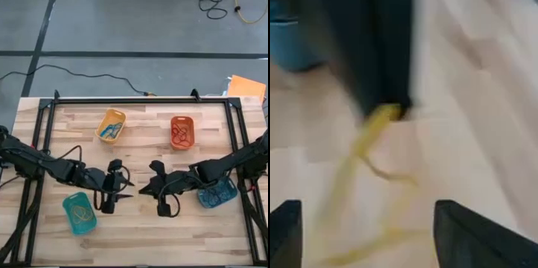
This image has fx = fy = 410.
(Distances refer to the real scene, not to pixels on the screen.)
Between pixel (342, 9) and pixel (537, 168), what's the distance? It's about 0.248 m.
Between pixel (514, 156) and pixel (361, 64), what's the distance? It's about 0.241 m.
Between pixel (452, 97) and pixel (381, 149), what's the distance? It's about 0.087 m.
For pixel (452, 97) and pixel (361, 64), which is farther from the camera? Pixel (452, 97), by depth.
Could you estimate how far pixel (381, 149) is from the camera? Roughly 0.325 m.
what depth is pixel (342, 9) at Roughly 0.108 m from the viewpoint.
